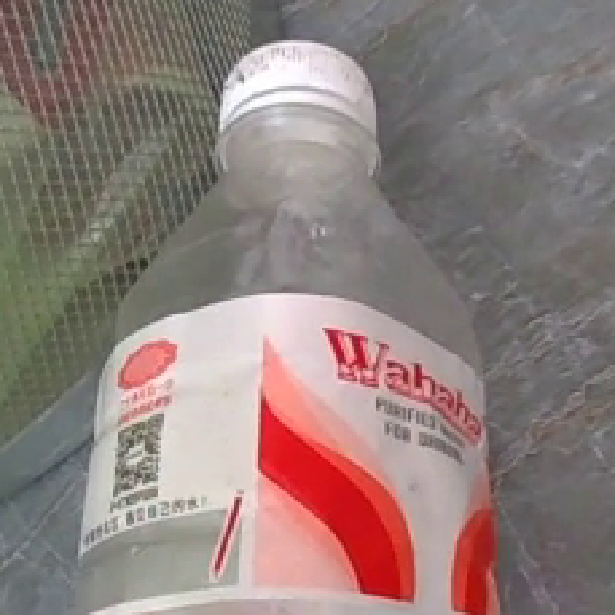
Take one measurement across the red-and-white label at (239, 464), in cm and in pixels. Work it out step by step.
True size ≈ 6.4 cm
Opposite edges: (93, 463), (485, 466)
Size in pixels = √((485 - 93)² + (466 - 463)²) = 392 px
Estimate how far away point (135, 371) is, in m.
0.167
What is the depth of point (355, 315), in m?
0.165
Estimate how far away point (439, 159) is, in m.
0.241
